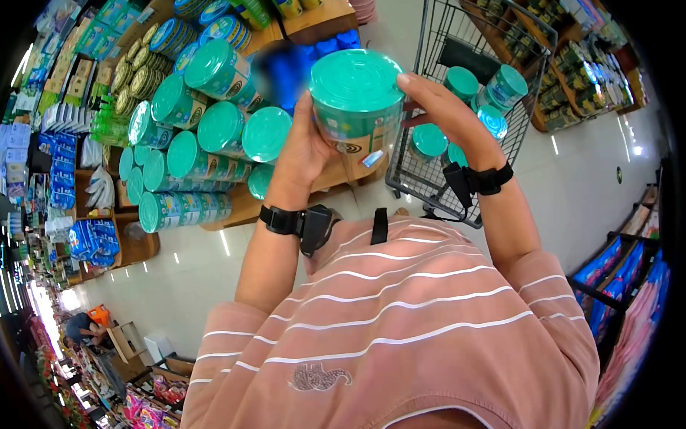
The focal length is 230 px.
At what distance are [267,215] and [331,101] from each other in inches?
7.07

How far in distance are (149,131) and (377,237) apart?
62.7cm

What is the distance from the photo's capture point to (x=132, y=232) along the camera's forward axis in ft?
4.769

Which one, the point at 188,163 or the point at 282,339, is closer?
the point at 282,339

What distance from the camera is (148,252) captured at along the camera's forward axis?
5.055ft

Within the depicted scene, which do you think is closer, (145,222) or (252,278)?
(252,278)

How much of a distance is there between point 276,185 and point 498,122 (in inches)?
31.95

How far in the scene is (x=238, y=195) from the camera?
933 mm

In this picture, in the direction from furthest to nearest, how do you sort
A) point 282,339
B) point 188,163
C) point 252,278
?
point 188,163 > point 252,278 > point 282,339

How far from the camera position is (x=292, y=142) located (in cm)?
28.7

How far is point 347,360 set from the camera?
0.505 ft

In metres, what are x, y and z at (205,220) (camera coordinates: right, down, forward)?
(-0.541, 0.024, 0.781)

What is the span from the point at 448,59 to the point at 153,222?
1.222 m

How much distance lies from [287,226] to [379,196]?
1.035m

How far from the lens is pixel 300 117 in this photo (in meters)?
0.274

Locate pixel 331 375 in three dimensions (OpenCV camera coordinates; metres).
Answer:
(-0.007, 0.124, 0.144)

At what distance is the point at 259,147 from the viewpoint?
495mm

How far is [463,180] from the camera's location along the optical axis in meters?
0.307

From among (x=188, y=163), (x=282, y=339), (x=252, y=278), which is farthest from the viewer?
(x=188, y=163)

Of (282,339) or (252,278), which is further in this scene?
(252,278)

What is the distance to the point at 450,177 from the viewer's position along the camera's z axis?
12.44 inches

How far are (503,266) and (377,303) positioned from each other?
0.249m

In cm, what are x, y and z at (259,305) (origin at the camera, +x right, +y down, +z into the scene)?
(-12.3, 13.6, 30.6)
